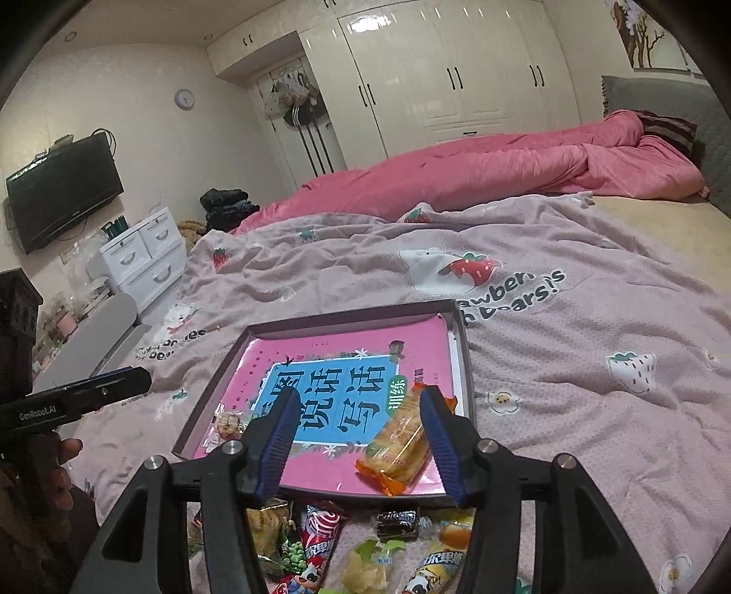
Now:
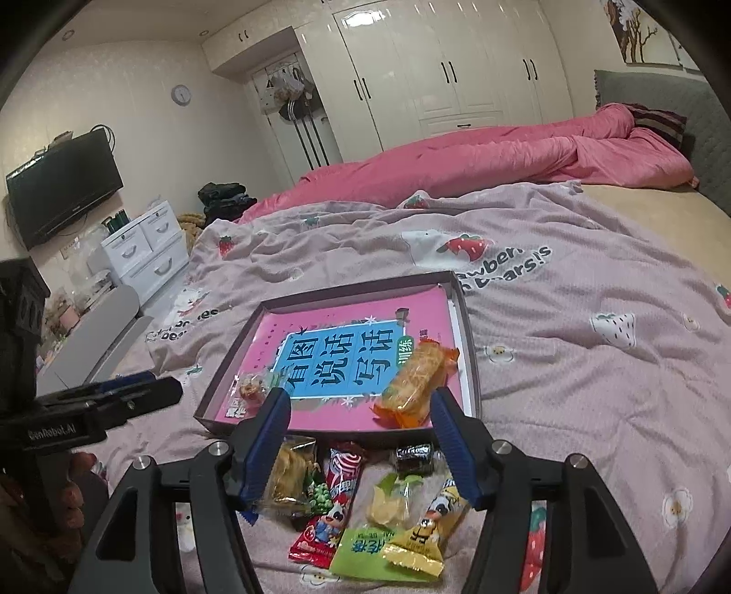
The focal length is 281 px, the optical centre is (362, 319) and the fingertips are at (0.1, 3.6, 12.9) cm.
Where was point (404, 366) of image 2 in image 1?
[393, 415]
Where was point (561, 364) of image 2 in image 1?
[572, 415]
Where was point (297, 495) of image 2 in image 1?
[269, 553]
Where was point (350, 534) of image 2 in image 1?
out of view
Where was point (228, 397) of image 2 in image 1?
[208, 433]
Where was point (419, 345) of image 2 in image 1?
[412, 390]
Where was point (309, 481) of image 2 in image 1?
[283, 539]
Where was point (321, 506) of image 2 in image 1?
[295, 565]
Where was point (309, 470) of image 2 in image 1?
[283, 528]
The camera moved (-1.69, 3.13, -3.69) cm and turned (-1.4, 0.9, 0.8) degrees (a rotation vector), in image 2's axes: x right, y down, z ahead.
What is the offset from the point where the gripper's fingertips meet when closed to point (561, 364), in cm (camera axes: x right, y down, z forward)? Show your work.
Match in image 1: (572, 415)
Lens distortion: too large to triangulate
Depth: about 21.8 cm
Right of the camera: about 19.2 cm
Down from the camera: about 4.3 cm
Offset = (right, down, depth) - fingertips = (19.2, 4.3, 21.8) - (0.1, 3.6, 12.9) = (19.1, 0.7, 8.9) cm
If I closed now, would that point be between the fingertips? no
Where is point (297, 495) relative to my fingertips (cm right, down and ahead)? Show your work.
Match in image 1: (269, 553)
Lens distortion: too large to triangulate
Depth: about 18.4 cm
Right of the camera: about -5.1 cm
Down from the camera: about 13.7 cm
Offset = (right, down, depth) - fingertips = (-5.1, 13.7, 18.4) - (0.1, 3.6, 12.9) = (-5.2, 10.1, 5.5) cm
If I closed now, would that point be between the fingertips? no
